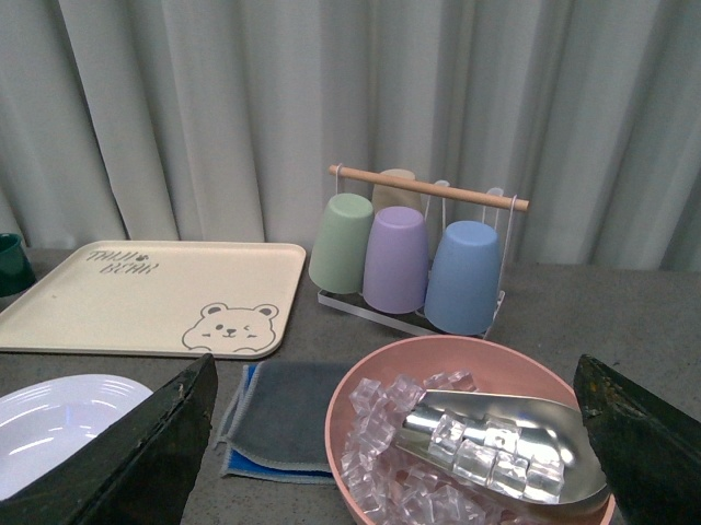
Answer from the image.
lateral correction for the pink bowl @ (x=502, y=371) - right
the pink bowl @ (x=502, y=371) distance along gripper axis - 21.3 cm
